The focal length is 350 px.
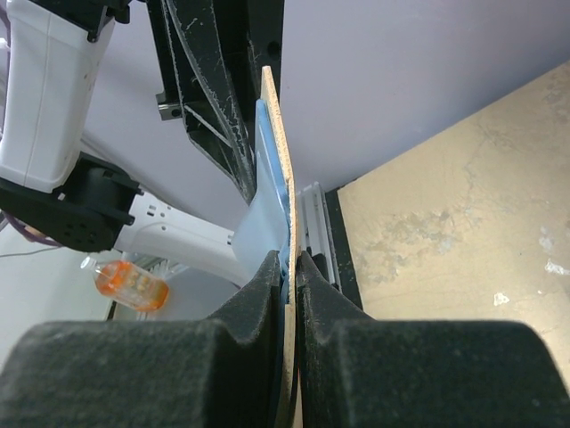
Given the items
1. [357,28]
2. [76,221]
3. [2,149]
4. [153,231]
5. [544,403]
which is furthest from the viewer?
[357,28]

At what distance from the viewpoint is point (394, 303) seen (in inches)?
20.21

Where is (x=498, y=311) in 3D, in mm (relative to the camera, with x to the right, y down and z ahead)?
(252, 113, 421)

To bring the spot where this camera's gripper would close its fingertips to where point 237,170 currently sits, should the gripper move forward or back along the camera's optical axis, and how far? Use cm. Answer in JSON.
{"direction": "forward", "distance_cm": 4.4}

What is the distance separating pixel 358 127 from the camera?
26.55 inches

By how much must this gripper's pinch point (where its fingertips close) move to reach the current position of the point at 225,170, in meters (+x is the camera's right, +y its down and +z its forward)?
(-0.038, -0.044, 0.059)

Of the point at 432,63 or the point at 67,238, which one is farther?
the point at 432,63

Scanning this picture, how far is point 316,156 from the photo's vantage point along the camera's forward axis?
2.385ft

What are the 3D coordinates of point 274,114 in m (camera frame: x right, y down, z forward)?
(-0.007, -0.042, 0.142)

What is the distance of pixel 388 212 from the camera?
617 millimetres

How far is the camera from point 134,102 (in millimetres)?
622

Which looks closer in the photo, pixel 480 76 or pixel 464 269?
pixel 464 269

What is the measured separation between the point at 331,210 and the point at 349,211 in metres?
0.05

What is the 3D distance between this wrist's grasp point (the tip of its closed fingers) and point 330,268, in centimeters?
48.9

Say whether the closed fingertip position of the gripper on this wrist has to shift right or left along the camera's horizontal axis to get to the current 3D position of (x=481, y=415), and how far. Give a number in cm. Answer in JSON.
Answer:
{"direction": "right", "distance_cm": 1.7}

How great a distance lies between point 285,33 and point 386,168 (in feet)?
1.01

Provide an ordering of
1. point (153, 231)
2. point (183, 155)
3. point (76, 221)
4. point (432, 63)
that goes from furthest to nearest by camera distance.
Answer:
point (183, 155) → point (432, 63) → point (153, 231) → point (76, 221)

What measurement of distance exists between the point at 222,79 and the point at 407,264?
44.0 cm

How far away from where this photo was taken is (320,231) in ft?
2.28

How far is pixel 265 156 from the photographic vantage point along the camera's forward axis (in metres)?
0.16

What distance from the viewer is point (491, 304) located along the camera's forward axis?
16.94 inches

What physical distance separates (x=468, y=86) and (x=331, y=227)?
351 mm

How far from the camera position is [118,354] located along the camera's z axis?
33mm

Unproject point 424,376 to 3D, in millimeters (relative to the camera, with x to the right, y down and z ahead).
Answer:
(12, 14, 31)

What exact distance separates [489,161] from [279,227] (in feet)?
1.69

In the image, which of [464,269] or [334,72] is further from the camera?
[334,72]

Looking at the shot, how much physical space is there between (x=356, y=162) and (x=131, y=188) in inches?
18.30
